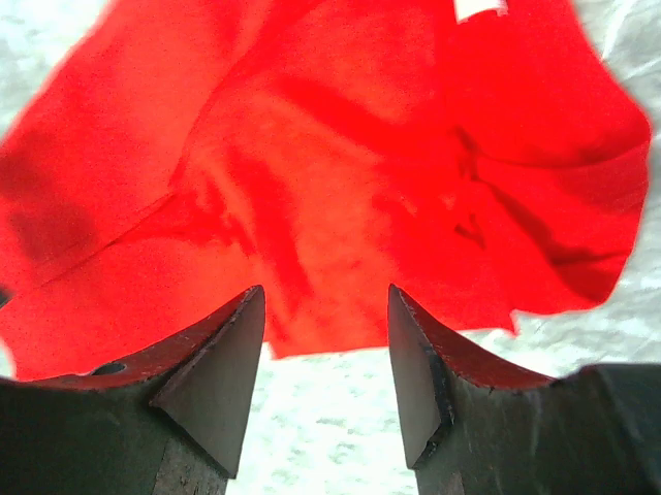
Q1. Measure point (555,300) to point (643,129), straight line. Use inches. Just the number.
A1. 3.4

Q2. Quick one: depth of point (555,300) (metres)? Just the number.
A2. 0.200

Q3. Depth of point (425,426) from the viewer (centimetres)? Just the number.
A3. 8.2

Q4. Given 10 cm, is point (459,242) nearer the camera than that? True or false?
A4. False.

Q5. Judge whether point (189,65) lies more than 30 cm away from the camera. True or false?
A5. False.

